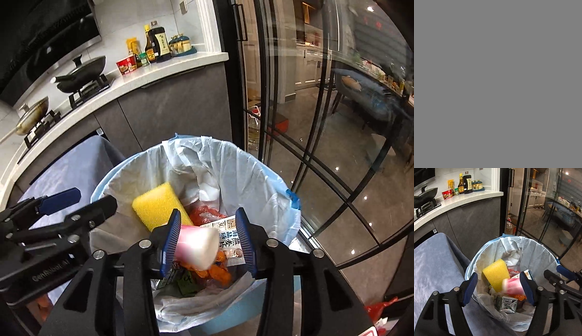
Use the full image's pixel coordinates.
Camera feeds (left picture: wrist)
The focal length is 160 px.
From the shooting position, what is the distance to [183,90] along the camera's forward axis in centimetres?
64.1

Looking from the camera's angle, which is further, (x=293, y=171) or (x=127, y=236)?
(x=293, y=171)

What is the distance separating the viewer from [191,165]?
10.10 inches

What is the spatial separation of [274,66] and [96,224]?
0.685 m

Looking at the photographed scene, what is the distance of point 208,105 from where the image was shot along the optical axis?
75.0 centimetres

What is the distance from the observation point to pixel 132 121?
24.54 inches

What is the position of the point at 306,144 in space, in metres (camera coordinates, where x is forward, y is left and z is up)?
(0.541, -0.390, 0.119)

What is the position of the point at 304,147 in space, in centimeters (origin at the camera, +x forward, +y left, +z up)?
(56.2, -39.1, 10.7)

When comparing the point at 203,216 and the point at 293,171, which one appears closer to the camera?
the point at 203,216

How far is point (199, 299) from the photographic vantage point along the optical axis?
0.406ft

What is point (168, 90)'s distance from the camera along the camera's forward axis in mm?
608

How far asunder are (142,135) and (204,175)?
0.527 metres

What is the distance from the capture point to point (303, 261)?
6.3cm

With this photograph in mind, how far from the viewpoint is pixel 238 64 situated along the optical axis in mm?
661

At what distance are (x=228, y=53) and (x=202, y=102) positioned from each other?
0.911 feet

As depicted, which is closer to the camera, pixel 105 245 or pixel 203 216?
pixel 105 245

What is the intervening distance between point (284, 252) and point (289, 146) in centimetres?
68.0
